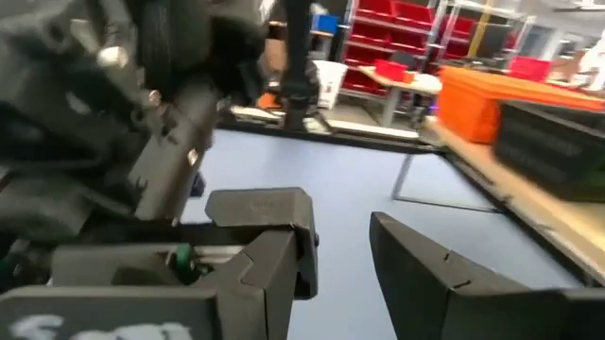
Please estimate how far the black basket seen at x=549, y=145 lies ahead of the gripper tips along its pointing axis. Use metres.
0.14 m
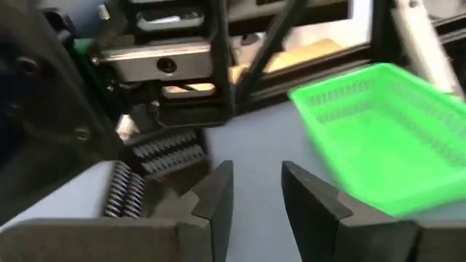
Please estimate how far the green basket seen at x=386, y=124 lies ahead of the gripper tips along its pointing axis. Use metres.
0.14 m
